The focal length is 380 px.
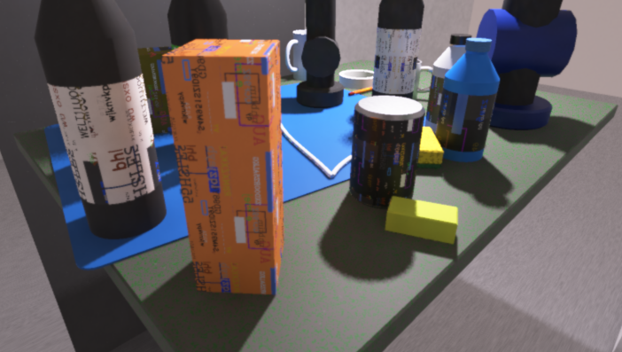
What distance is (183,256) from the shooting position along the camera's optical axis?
1.160 ft

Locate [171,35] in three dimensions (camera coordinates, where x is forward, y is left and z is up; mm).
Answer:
(486, 181, 182)

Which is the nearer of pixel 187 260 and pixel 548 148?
pixel 187 260

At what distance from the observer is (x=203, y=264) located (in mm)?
301

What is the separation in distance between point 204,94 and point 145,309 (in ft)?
0.584

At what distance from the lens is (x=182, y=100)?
0.240 meters

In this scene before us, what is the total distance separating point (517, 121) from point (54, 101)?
2.125 feet

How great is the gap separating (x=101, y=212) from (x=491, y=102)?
47.3cm

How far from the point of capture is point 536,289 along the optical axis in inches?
59.21

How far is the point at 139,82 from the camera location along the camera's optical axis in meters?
0.337

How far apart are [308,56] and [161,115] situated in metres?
0.283

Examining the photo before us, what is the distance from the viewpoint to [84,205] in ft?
1.190

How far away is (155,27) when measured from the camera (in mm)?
978

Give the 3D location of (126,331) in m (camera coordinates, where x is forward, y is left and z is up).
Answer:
(1.241, 0.598, -0.501)

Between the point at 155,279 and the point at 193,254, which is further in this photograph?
the point at 155,279

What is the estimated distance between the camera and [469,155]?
53.1cm

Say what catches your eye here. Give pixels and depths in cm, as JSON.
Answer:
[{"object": "bottle", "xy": [468, 104], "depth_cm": 49.9}, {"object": "box", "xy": [229, 160], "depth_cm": 25.8}, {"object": "can", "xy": [384, 149], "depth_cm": 39.4}, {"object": "block", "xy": [422, 219], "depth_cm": 37.4}]

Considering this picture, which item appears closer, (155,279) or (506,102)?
(155,279)
